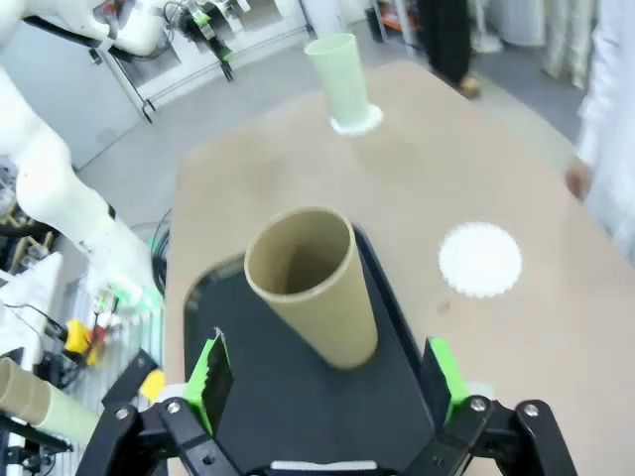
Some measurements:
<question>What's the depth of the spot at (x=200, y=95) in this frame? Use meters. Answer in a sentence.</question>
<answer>From where the picture was taken, the spot at (x=200, y=95) is about 3.338 m away.</answer>
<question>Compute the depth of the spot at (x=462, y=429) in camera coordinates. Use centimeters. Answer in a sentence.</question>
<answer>The spot at (x=462, y=429) is at a depth of 8.0 cm.</answer>
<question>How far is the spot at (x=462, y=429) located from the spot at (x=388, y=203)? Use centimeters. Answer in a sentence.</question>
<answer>Between the spot at (x=462, y=429) and the spot at (x=388, y=203), the distance is 42.3 cm.</answer>
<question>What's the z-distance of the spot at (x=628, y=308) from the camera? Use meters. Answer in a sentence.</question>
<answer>The spot at (x=628, y=308) lies at roughly 0.285 m from the camera.</answer>
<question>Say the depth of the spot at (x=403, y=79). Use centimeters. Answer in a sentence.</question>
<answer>The depth of the spot at (x=403, y=79) is 68.4 cm.</answer>
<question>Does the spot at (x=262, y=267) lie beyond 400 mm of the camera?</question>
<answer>No</answer>
